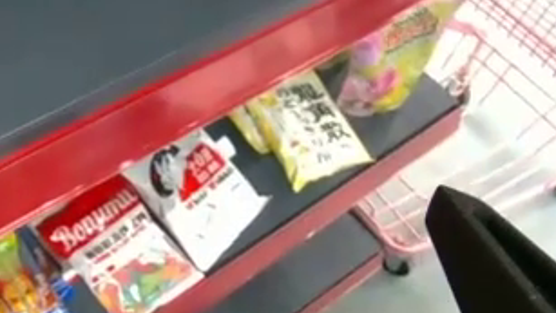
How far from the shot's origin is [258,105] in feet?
2.818

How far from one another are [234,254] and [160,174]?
0.457 ft

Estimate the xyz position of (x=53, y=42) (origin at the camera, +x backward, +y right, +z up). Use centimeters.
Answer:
(-33.7, -13.0, 6.7)

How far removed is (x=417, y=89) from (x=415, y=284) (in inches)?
22.94

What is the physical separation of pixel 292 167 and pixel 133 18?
1.622 ft

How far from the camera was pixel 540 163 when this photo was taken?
1650 mm

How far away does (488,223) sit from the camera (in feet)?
0.389

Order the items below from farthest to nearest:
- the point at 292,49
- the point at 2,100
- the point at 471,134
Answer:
the point at 471,134 > the point at 292,49 > the point at 2,100

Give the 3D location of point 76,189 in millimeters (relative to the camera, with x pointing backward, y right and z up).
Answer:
(-316, -111, -17)

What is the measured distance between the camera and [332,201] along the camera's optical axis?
86.2cm

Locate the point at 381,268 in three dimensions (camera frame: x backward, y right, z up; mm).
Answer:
(-1371, 224, -253)

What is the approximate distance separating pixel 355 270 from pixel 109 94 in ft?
3.340

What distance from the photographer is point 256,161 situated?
839 millimetres

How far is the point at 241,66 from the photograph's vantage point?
1.227 ft

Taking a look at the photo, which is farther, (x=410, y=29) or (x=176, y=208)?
(x=410, y=29)

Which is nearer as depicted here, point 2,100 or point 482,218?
point 482,218

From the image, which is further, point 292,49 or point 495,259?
point 292,49

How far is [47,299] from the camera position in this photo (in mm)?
624

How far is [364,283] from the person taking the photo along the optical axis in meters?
1.377

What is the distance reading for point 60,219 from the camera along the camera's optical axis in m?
0.672

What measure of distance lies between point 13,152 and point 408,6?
0.307m

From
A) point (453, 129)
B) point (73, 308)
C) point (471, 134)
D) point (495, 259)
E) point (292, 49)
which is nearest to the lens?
point (495, 259)

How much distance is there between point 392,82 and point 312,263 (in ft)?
1.522
